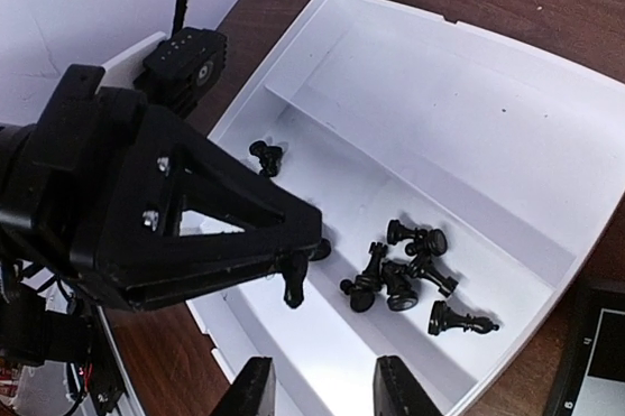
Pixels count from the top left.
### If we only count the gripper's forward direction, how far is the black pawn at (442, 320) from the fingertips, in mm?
73

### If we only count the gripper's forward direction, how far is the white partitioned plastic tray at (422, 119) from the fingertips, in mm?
183

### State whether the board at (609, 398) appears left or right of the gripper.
right

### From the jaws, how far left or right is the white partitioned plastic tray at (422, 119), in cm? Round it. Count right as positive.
7

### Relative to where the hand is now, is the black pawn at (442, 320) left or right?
right

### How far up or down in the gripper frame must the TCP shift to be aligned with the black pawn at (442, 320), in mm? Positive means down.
57

